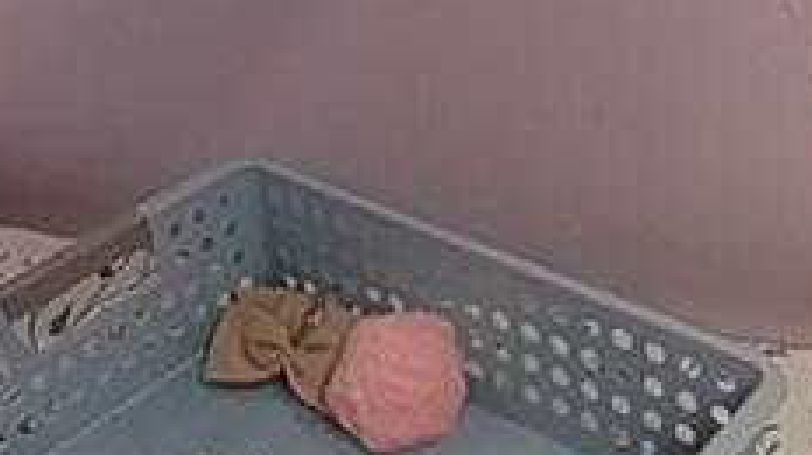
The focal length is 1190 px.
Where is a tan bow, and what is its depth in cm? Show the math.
Location: (278, 334)
Opposite edges: (270, 379), (293, 291)
Size in the image = √((293 - 270)² + (379 - 291)²) = 91 px
Physical size ≈ 4.3 cm
Depth = focal length × physical size / size in the image = 1190 × 4.3 / 91 = 56.2 cm
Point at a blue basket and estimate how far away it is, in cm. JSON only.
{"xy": [61, 393], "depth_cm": 50.3}
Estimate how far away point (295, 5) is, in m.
0.62
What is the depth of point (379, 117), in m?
0.63
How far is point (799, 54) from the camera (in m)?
0.54
